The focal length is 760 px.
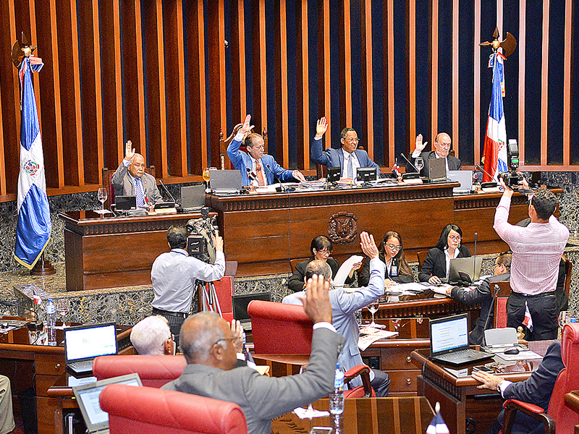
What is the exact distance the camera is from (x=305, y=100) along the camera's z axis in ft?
30.9

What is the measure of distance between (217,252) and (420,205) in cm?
283

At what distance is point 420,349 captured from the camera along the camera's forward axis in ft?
14.3

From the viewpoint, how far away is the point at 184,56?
901 cm

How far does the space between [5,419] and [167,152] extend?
4.99m

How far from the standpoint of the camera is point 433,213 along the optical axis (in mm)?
7177

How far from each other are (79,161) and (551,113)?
18.9ft

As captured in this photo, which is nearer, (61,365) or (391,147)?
(61,365)

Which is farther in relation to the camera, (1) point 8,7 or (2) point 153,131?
(2) point 153,131

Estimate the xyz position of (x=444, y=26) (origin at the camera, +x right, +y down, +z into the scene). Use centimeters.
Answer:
(207, -254, 1013)

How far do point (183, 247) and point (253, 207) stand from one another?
1724 mm

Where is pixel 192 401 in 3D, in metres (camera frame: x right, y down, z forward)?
(-0.28, 0.54, 2.20)

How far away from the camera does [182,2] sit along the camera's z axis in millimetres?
9080

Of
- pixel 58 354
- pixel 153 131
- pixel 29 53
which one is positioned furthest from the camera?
pixel 153 131

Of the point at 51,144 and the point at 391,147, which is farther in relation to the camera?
the point at 391,147

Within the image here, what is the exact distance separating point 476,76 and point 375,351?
635 centimetres

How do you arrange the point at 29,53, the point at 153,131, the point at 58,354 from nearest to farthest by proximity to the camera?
the point at 58,354 → the point at 29,53 → the point at 153,131

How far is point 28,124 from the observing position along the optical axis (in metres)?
6.98

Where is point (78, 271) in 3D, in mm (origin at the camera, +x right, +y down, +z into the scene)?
(-1727, 447, 6158)

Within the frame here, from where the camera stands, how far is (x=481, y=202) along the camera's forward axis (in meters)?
7.48

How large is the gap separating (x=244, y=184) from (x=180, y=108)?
1949 mm

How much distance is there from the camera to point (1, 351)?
176 inches

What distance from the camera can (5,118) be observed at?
7.49 metres
